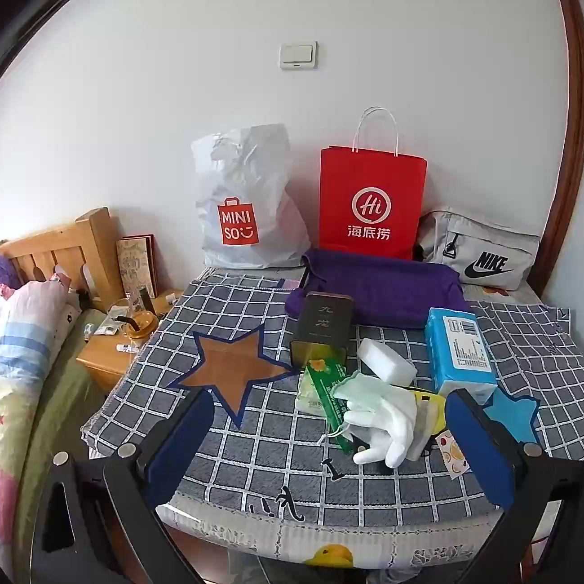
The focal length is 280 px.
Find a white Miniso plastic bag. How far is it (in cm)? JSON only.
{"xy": [253, 226], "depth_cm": 52.1}
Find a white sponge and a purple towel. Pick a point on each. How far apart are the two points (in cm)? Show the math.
White sponge: at (380, 357), depth ≈ 35.8 cm
Purple towel: at (393, 293), depth ≈ 57.1 cm
Difference in the image plane ≈ 12.0 cm
Depth difference = 57.1 - 35.8 = 21.3 cm
Distance = √(difference in the image plane² + depth difference²) = √(12.0² + 21.3²) = 24.4 cm
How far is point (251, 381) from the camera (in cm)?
37.7
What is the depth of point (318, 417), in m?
0.34
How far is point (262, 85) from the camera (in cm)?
49.0
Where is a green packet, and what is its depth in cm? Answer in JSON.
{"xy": [325, 372], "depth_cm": 34.9}
